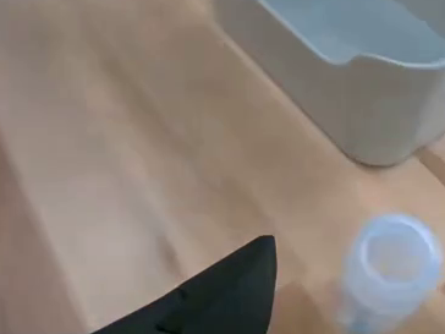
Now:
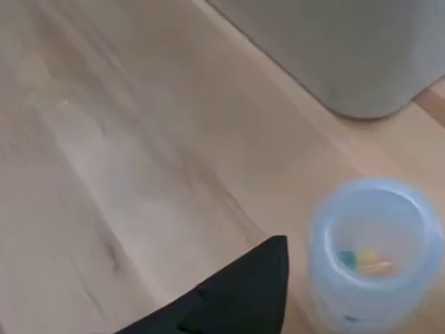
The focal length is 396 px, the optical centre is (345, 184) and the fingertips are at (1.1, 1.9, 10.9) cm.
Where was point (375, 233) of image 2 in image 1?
[391, 253]
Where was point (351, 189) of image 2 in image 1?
[379, 219]
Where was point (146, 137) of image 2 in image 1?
[196, 163]
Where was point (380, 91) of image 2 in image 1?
[390, 147]
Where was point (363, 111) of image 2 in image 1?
[374, 160]
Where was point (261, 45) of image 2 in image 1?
[294, 99]
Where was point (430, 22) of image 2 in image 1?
[435, 102]
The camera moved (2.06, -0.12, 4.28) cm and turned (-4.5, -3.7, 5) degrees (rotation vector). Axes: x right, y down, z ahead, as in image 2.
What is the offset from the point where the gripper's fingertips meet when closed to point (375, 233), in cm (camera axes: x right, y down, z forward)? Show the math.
Match in image 1: (391, 253)
Lens distortion: small
With the camera's turn undone = (391, 253) rotated by (4.5, 3.7, -5) degrees = (421, 217)
Parallax in x = 421 - 375 = 46 px
Pixels from centre = 421 - 345 = 76 px
Depth = (focal length · move right - pixels from centre · move ahead) / parallax = (396 · 2.06 - 76 · 4.28) / 46 = (815.76 - 325.28) / 46 = 490.48 / 46 = 10.7 cm
Right of the camera = (x - centre x) · depth / focal length = (375 - 345) · 10.7 / 396 = 0.8 cm
Down from the camera = (y - centre y) · depth / focal length = (233 - 184) · 10.7 / 396 = 1.3 cm
From the fingertips = (right, down, depth) - fingertips = (0.8, 1.3, 10.7) - (1.1, 1.9, 10.9) = (-0.3, -0.6, -0.2) cm
Between the fingers? yes
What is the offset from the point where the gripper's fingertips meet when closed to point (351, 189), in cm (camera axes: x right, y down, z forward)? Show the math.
Match in image 1: (379, 219)
Lens distortion: small
With the camera's turn undone = (379, 219) rotated by (4.5, 3.7, -5) degrees = (406, 184)
Parallax in x = 406 - 351 = 55 px
Pixels from centre = 406 - 345 = 61 px
Depth = (focal length · move right - pixels from centre · move ahead) / parallax = (396 · 2.06 - 61 · 4.28) / 55 = (815.76 - 261.08) / 55 = 554.68 / 55 = 10.1 cm
Right of the camera = (x - centre x) · depth / focal length = (351 - 345) · 10.1 / 396 = 0.2 cm
Down from the camera = (y - centre y) · depth / focal length = (189 - 184) · 10.1 / 396 = 0.1 cm
From the fingertips = (right, down, depth) - fingertips = (0.2, 0.1, 10.1) - (1.1, 1.9, 10.9) = (-0.9, -1.8, -0.8) cm
Between the fingers? no
